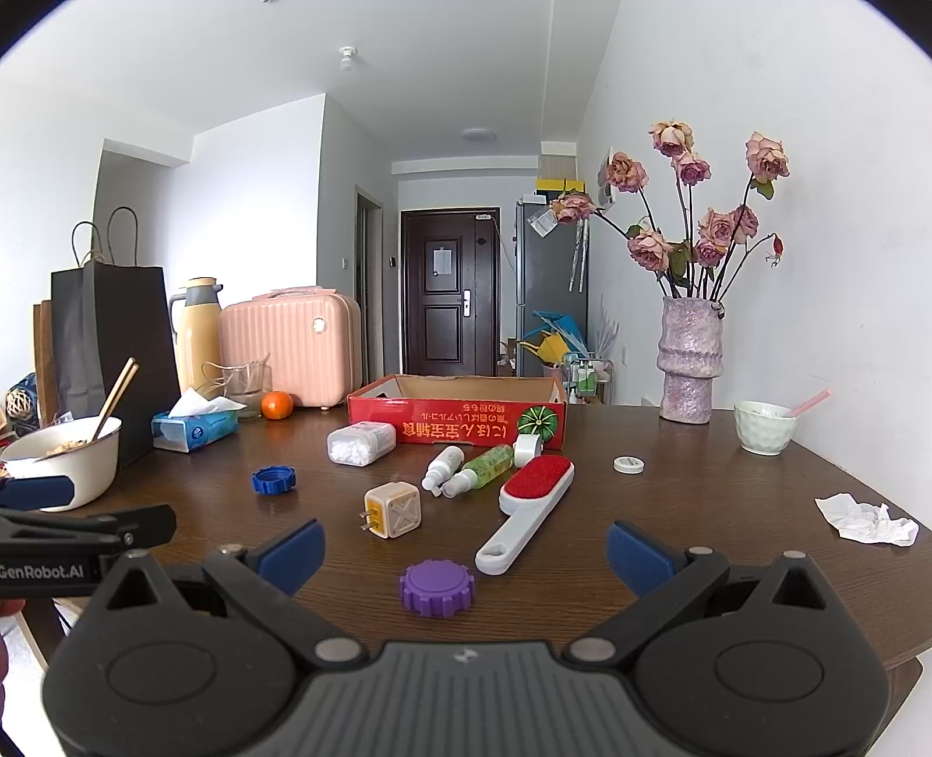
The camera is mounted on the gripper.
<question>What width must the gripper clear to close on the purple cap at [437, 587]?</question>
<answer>~53 millimeters.</answer>
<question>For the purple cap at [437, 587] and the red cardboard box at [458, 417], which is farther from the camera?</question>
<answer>The red cardboard box.</answer>
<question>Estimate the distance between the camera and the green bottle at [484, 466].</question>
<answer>~489 millimeters.</answer>
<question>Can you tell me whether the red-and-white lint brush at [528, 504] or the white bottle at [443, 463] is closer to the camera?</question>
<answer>The red-and-white lint brush.</answer>
